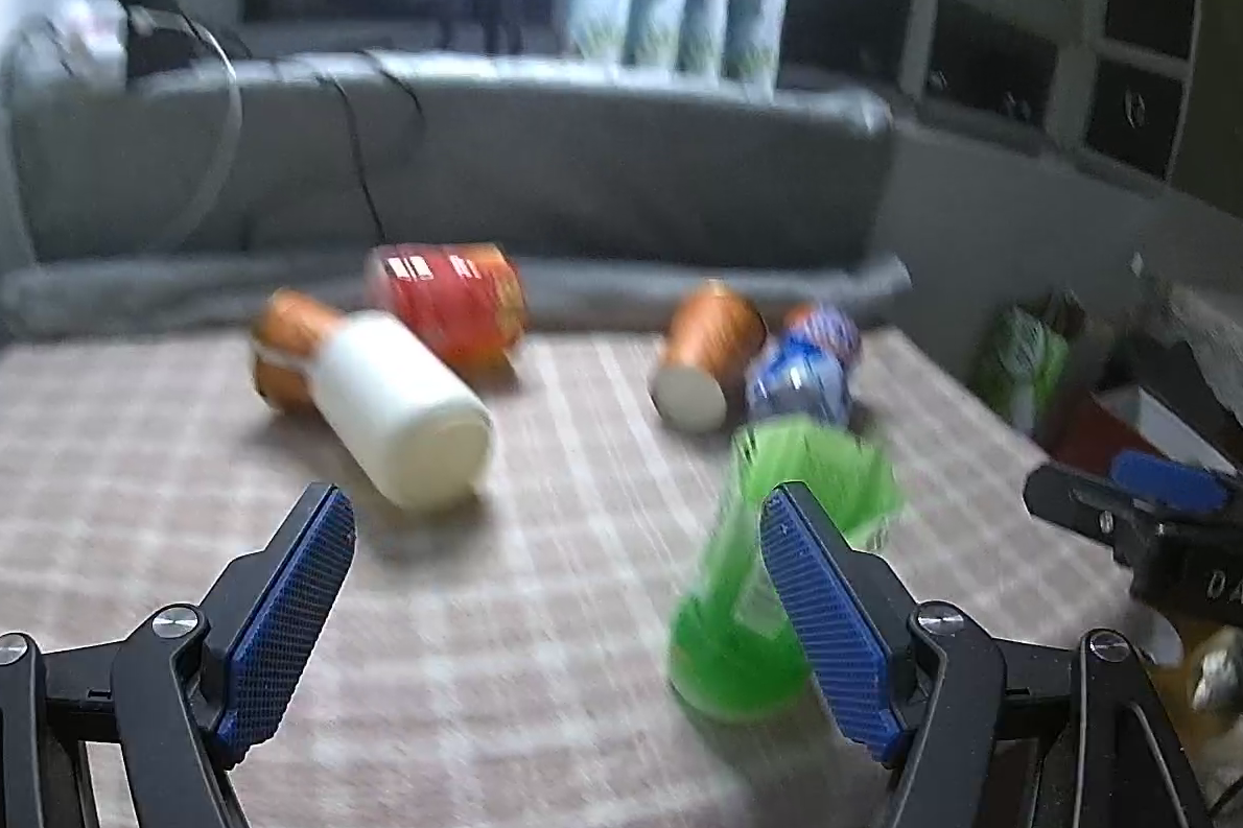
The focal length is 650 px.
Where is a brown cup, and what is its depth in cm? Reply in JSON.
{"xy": [702, 353], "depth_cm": 39.6}
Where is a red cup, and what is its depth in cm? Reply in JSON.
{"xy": [456, 301], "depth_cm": 40.7}
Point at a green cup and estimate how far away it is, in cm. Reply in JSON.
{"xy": [736, 655], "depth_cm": 20.2}
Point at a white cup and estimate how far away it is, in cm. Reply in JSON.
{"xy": [404, 421], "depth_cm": 29.2}
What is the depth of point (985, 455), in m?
0.389
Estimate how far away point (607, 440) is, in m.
0.395
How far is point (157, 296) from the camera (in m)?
0.435
